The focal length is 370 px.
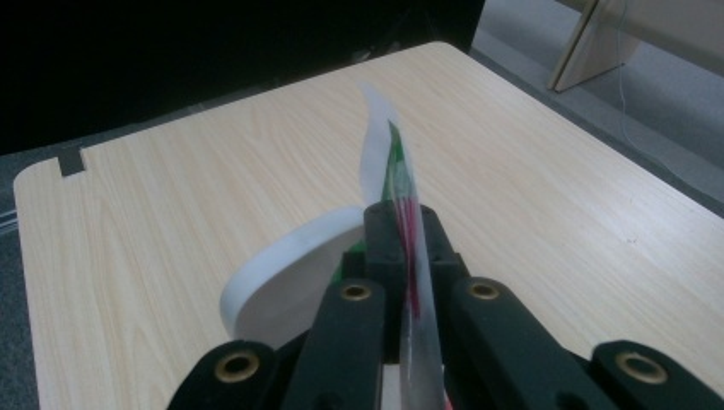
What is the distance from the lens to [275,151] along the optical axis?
41.6cm

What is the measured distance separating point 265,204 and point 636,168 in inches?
16.56

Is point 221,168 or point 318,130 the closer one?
point 221,168

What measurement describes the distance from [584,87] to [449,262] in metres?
1.959

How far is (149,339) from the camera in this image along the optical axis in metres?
0.281

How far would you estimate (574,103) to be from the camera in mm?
1600

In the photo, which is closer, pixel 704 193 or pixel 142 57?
pixel 142 57

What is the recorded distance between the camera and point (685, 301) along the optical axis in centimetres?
32.3

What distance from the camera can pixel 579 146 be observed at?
0.448 metres

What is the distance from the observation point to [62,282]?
306 millimetres

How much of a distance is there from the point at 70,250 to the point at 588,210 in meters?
0.496

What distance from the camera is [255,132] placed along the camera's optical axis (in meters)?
0.433

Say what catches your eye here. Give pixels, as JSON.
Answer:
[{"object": "thin film", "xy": [402, 197]}]

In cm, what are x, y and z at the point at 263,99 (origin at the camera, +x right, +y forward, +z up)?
(-12.4, 47.3, 13.4)

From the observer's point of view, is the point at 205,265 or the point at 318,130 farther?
the point at 318,130

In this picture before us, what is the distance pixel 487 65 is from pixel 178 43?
1438 mm

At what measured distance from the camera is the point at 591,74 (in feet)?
5.554

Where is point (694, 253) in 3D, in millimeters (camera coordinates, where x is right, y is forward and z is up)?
(321, 356, -47)
